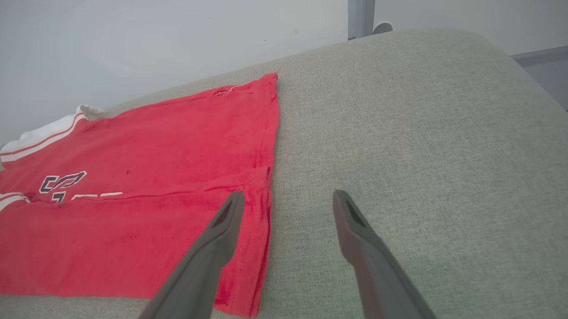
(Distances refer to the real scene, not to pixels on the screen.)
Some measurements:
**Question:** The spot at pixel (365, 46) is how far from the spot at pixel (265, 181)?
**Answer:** Around 9.4 in

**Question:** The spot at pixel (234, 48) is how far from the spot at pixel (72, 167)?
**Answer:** Around 14.3 in

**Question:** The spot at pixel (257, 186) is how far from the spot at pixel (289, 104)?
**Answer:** Around 4.8 in

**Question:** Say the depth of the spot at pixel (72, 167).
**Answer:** Around 10.8 in

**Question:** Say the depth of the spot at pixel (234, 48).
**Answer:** Around 18.8 in

